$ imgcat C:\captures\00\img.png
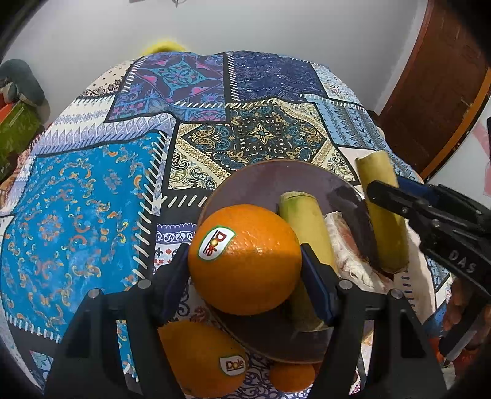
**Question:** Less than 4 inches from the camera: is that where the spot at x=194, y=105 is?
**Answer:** no

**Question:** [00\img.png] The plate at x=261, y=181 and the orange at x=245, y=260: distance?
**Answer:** 4.3 inches

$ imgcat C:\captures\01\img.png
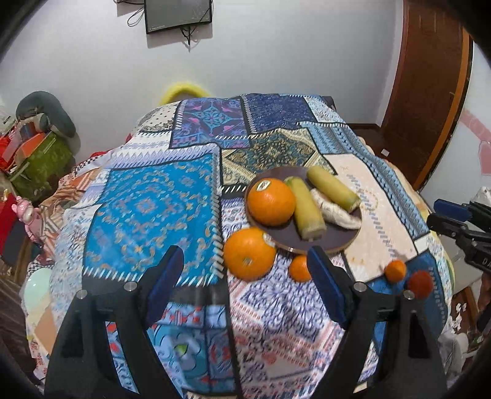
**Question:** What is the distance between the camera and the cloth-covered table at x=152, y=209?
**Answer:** 11.0 inches

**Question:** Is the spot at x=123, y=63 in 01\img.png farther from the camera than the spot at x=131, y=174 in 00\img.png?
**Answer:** yes

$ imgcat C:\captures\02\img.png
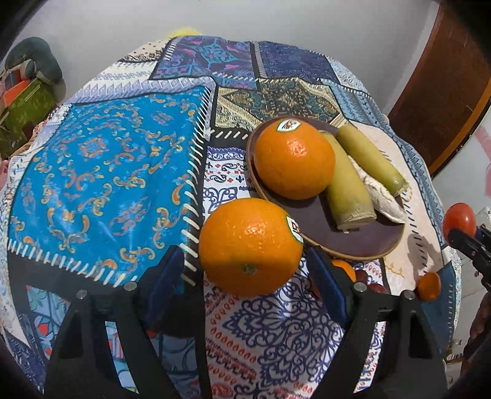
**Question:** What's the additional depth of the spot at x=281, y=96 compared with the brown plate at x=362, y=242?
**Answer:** 5.5 inches

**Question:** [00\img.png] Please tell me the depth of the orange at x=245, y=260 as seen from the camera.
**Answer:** 3.3 inches

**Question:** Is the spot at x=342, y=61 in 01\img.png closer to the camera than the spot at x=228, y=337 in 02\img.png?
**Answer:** no

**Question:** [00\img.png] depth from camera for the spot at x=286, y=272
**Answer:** 3.5 inches

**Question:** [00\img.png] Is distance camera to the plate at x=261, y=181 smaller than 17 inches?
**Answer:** yes

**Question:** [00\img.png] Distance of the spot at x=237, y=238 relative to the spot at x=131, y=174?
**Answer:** 5.4 inches

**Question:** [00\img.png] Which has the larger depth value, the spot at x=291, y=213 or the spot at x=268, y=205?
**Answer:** the spot at x=268, y=205

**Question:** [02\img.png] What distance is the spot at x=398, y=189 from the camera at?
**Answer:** 6.1 inches

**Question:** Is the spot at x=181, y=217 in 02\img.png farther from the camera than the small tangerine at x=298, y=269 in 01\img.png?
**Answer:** no

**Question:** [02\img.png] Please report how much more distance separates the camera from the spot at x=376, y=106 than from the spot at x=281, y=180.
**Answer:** 9.0 inches

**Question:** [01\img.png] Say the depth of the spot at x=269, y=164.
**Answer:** 15.1 inches

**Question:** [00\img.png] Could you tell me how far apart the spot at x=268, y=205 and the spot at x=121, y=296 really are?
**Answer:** 5.6 inches

